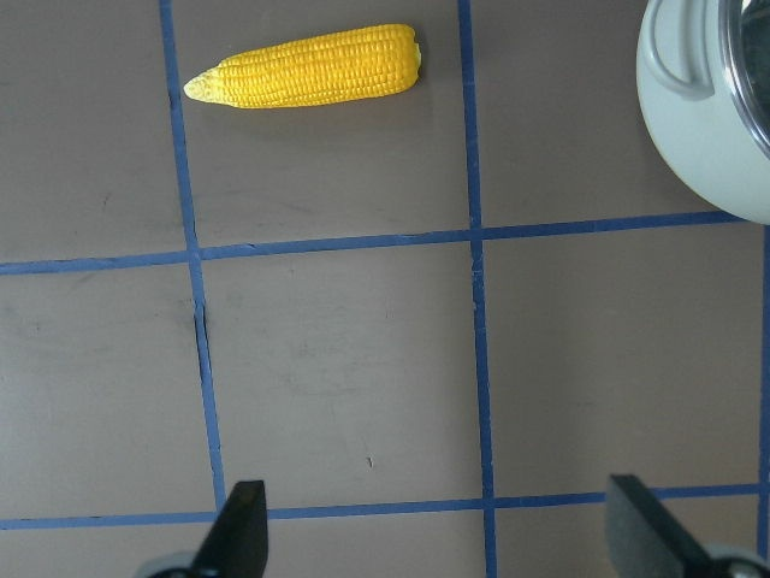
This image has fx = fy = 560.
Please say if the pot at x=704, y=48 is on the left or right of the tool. right
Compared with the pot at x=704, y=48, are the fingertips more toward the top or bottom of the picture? bottom
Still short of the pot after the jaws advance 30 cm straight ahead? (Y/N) N
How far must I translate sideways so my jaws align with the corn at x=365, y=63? 2.9 cm left
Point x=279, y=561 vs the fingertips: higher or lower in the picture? lower
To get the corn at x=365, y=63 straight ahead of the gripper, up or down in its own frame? up
